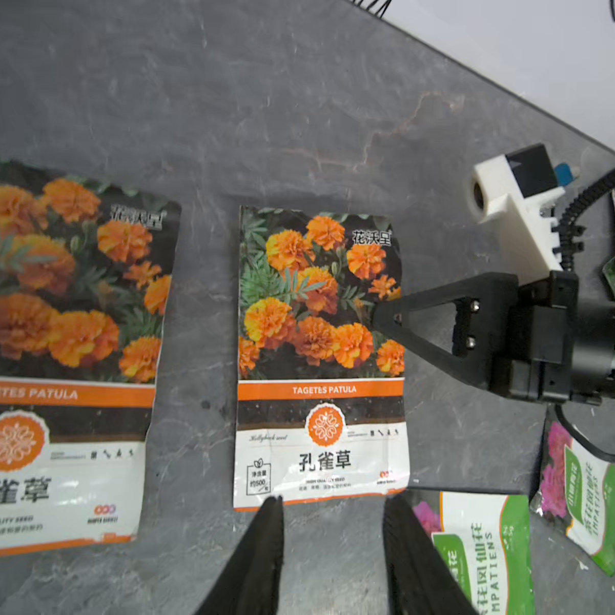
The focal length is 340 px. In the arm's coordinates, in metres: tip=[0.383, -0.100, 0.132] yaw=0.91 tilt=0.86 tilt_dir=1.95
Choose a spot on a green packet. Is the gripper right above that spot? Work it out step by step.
Green packet: pixel (477, 526)
Spot straight below the gripper: (223, 452)
Offset right in the picture ~ 0.208 m
Offset up in the picture ~ -0.067 m
Picture right, in the arm's axes = (cos(yaw), sin(yaw)) = (cos(0.91), sin(0.91)) = (0.614, 0.790)
Picture up, in the arm's axes = (-sin(yaw), cos(yaw)) = (-0.790, 0.614)
Move = offset right * picture right + offset up * picture up = 0.208 * (0.614, 0.790) + (-0.067) * (-0.790, 0.614) = (0.181, 0.123) m
Target = tip + move = (0.383, -0.100) + (0.181, 0.123) = (0.564, 0.023) m
Distance to move = sqrt(0.181**2 + 0.123**2) = 0.219 m
Lined up (within 0.02 m)? 0.219 >= 0.02, so no
